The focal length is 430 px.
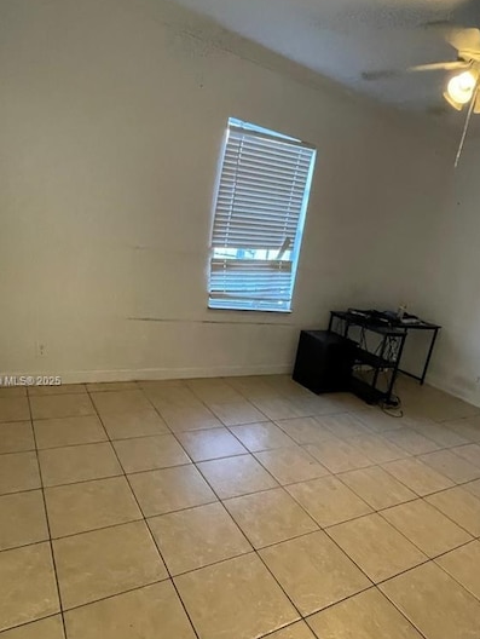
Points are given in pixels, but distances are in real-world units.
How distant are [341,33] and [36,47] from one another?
5.97ft

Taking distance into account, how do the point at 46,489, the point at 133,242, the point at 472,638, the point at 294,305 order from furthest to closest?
the point at 294,305
the point at 133,242
the point at 46,489
the point at 472,638

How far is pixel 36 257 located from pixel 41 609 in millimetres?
2296

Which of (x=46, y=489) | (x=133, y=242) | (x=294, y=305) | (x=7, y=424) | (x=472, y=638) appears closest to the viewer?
(x=472, y=638)

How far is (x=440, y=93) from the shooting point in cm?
351

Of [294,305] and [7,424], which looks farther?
[294,305]

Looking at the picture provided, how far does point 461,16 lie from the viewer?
7.75ft

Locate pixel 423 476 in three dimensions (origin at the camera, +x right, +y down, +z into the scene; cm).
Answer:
(126, 108, 266)

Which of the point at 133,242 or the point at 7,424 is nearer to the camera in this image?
the point at 7,424

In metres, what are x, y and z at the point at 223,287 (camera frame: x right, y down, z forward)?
(-0.12, -0.24, 3.83)

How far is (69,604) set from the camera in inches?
59.9

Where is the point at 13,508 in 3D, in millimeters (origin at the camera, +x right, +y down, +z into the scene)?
(-1035, 894, 2003)

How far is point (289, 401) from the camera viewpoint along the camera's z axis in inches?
144

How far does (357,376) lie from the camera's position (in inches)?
179

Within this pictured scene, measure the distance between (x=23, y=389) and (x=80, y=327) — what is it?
0.59 m

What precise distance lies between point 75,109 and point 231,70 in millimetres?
1151

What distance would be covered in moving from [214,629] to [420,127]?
4.54 m

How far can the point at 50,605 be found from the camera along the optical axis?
1.51 meters

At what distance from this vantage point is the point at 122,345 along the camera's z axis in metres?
3.57

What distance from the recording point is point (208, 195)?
3.59 meters

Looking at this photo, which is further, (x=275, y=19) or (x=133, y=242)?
(x=133, y=242)

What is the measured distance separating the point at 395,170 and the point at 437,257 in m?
1.06

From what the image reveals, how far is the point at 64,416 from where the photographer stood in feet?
9.53
